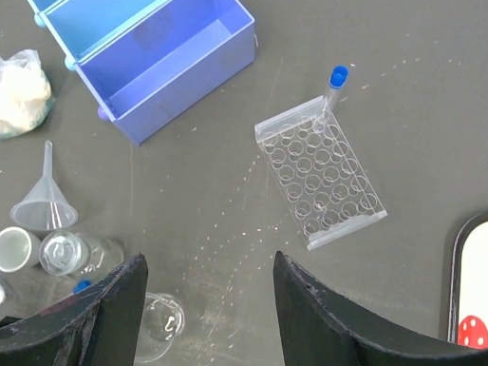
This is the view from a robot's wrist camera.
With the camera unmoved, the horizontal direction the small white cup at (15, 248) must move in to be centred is right.
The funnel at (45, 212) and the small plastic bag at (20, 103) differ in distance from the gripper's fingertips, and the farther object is the small plastic bag.
